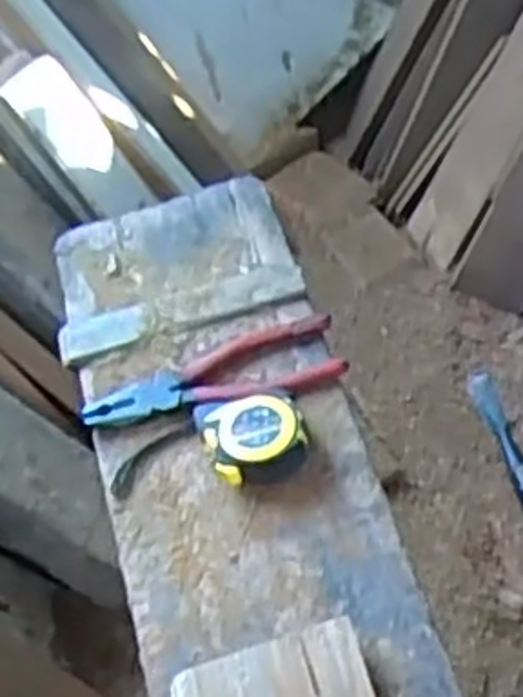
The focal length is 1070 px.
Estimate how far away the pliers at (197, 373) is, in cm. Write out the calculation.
Edge pixels: (85, 425), (339, 359)
True size parallel to the image plane ≈ 19.8 cm
Size in pixels = √((339 − 85)² + (425 − 359)²) = 262 px
Depth = focal length × true size ÷ size in pixels = 1070 × 19.8 ÷ 262 = 80.9 cm
